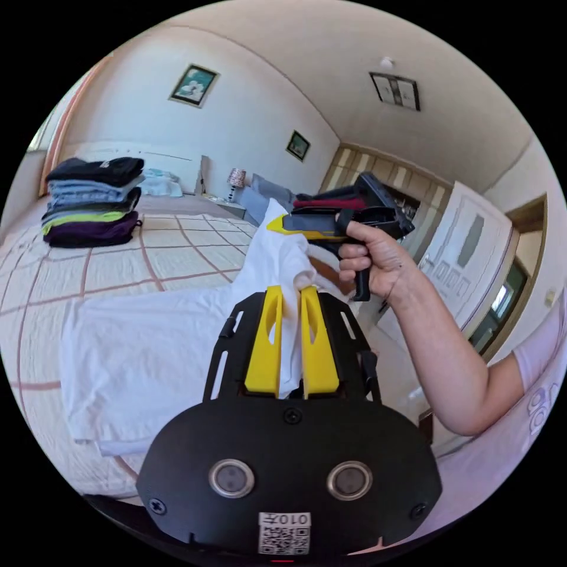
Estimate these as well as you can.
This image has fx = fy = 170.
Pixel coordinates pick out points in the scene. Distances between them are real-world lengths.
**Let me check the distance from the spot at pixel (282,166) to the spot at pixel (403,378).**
3.61 metres

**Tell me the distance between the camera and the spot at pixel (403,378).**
1.30 metres

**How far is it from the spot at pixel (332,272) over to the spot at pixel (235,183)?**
2.15 metres

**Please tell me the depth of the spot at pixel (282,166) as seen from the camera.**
2.53 metres

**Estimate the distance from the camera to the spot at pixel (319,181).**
3.47 metres

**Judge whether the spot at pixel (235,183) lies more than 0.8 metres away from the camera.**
yep

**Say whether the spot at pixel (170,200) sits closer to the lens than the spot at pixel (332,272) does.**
nope

